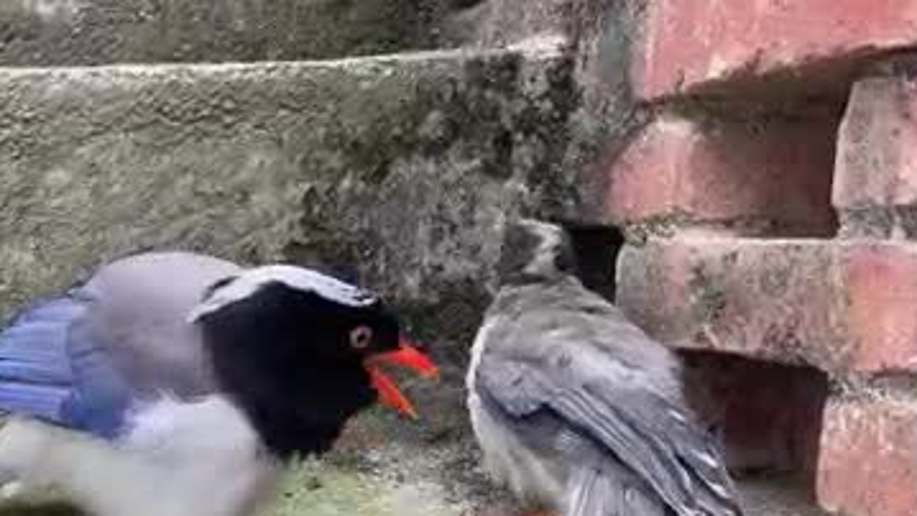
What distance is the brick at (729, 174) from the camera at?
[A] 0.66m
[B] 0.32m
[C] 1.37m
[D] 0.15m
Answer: C
